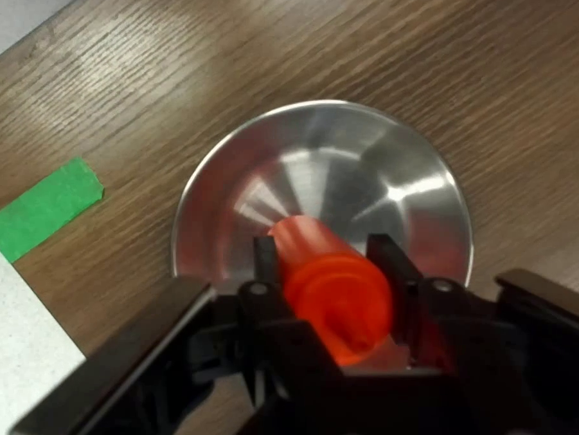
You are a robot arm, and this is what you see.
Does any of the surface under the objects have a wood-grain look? Yes, the surface has a visible wood grain.
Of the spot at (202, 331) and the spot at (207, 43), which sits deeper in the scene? the spot at (207, 43)
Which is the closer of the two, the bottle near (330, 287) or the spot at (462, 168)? the bottle near (330, 287)
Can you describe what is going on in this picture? A black gripper is holding an orange-red cylindrical object above a shiny metal dish. The dish sits on a brown wood-grain surface, with a strip of green tape and part of a pale flat surface at the left.
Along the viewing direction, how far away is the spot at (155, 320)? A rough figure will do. 11 cm
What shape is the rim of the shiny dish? The rim is circular.
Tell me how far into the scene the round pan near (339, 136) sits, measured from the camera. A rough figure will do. 23 cm
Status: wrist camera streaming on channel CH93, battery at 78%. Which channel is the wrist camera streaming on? Channel CH93
